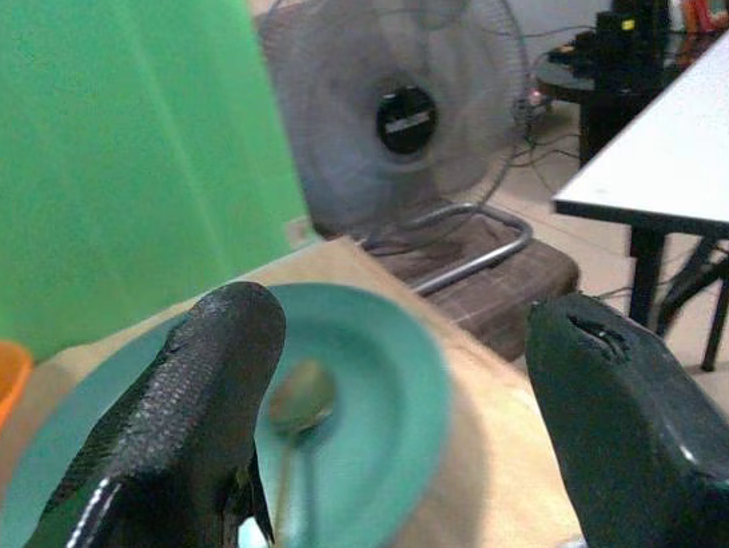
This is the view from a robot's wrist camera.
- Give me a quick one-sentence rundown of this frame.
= Between two dark gripper fingers, a spoon lies on a green plate on a tan surface, with a green panel, a fan and a white-topped table behind.
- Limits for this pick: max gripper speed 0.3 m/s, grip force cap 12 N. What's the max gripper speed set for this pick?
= 0.3 m/s
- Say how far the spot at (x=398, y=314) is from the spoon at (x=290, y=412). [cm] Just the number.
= 8.0
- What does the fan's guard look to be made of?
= It looks like thin metal wire.
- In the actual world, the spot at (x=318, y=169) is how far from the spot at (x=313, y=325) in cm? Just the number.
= 44.4
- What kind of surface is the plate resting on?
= It's on a flat, light tan surface.
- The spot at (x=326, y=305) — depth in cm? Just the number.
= 34.3
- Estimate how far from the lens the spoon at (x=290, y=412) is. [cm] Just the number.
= 29.4
